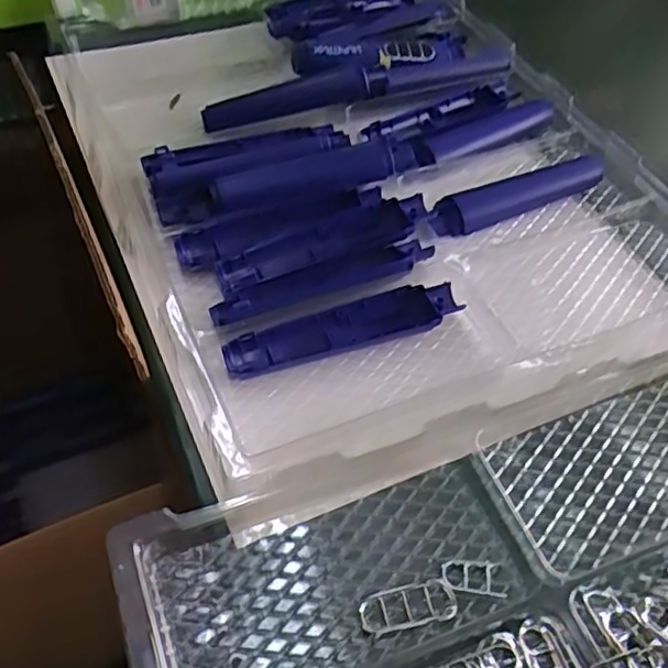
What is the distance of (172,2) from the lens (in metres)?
0.747

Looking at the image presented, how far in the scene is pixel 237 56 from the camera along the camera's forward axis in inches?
29.03

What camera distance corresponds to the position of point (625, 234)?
1.900ft

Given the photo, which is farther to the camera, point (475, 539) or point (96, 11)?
point (96, 11)

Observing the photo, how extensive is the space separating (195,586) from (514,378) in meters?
0.233

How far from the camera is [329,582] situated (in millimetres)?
381

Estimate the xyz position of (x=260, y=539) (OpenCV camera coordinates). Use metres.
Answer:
(-0.042, 0.117, 0.394)

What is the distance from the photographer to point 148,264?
533 mm

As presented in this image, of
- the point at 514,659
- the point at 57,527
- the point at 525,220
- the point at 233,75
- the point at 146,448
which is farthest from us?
the point at 146,448

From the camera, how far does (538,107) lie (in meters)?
0.670

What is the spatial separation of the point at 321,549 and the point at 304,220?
0.835 ft

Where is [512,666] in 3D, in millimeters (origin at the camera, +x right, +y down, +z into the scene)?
(90, 167, 346)

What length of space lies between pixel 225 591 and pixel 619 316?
1.114 feet

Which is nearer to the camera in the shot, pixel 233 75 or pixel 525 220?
pixel 525 220

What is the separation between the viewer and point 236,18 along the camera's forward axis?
0.792 m

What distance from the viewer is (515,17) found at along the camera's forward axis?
41.34 inches

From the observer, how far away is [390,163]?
1.891 ft

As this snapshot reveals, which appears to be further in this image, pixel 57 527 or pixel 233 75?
pixel 233 75

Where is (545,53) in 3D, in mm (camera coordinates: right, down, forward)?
(327, -433, 1092)

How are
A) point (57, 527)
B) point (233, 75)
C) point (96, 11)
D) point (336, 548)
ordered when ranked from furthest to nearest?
point (96, 11)
point (233, 75)
point (57, 527)
point (336, 548)

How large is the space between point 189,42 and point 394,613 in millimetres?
620

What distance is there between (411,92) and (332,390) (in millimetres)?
336

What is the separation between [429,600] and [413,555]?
0.028 meters
